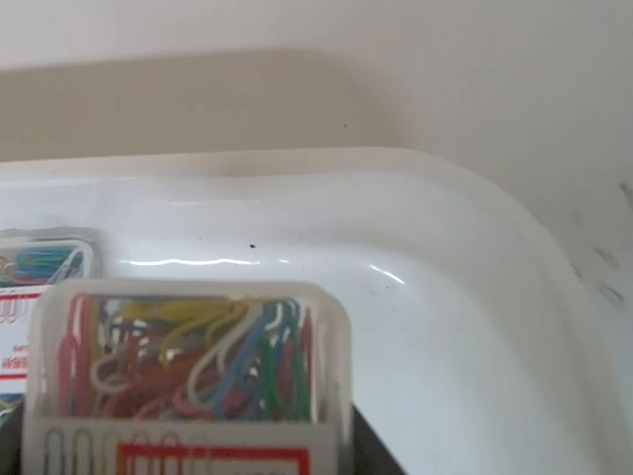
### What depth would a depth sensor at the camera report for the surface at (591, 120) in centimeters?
It's about 24 centimetres away.

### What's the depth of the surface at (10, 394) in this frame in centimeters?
The depth is 17 centimetres.

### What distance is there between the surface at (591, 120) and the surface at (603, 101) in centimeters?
About 1 centimetre.

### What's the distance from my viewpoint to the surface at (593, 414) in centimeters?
Its depth is about 16 centimetres.

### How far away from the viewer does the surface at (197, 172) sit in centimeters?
It's about 16 centimetres away.

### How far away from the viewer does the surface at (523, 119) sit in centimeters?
That's 24 centimetres.

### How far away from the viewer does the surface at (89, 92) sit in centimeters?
Looks like 22 centimetres.

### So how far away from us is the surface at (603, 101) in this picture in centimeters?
I'd estimate 24 centimetres.

